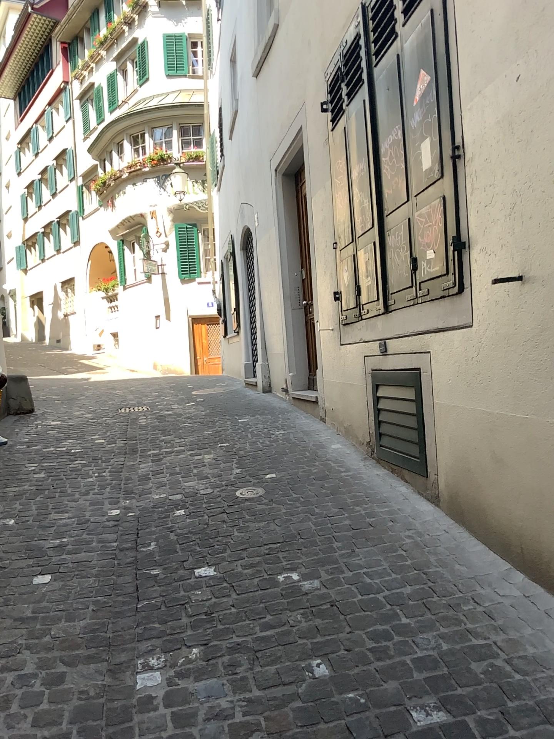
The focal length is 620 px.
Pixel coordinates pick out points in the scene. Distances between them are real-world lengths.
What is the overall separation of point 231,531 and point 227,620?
0.90 metres

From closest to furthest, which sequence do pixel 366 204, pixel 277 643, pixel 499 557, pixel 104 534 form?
1. pixel 277 643
2. pixel 499 557
3. pixel 104 534
4. pixel 366 204

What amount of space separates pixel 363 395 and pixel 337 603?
230cm

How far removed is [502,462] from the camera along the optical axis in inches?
107

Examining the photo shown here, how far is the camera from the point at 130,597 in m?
2.69

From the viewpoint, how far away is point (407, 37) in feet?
11.2

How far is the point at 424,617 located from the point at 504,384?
40.1 inches

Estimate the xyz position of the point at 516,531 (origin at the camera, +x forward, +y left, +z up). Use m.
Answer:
(2.65, -1.03, -0.71)

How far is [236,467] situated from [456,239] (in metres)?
2.34

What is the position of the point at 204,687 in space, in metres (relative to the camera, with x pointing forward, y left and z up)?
(2.06, 0.25, -1.07)

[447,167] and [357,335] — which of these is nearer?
[447,167]

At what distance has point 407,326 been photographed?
371 centimetres

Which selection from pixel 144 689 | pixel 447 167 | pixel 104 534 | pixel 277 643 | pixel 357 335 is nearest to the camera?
pixel 144 689

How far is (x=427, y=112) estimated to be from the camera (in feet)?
10.4

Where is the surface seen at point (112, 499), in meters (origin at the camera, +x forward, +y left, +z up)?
(3.99, 1.07, -0.86)

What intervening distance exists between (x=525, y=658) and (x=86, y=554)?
6.89 feet

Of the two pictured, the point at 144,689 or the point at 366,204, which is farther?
the point at 366,204

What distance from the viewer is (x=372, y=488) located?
12.7 feet

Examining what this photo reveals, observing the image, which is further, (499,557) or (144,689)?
(499,557)

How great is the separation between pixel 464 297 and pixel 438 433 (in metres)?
0.81

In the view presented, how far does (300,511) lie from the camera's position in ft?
11.7

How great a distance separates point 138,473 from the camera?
4539 mm

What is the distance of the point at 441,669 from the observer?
6.71 ft
